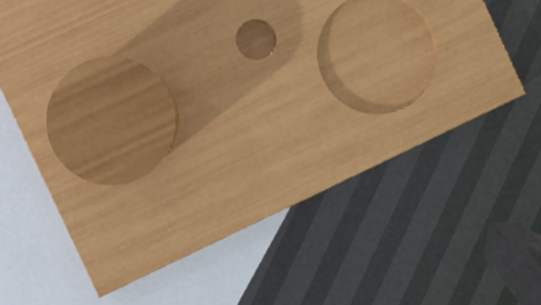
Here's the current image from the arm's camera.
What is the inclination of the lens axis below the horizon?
~82 degrees
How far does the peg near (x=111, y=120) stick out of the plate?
~29 mm
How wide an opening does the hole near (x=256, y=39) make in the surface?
~16 mm
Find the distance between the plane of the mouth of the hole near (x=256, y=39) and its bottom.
~6 mm
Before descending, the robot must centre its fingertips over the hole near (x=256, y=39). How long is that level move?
~56 mm
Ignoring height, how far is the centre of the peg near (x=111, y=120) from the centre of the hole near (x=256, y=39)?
~60 mm
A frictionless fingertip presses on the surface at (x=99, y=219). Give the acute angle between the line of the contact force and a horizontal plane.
~90 degrees
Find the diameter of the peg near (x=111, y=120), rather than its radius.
~43 mm
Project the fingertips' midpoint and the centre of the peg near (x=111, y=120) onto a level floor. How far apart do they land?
~42 mm
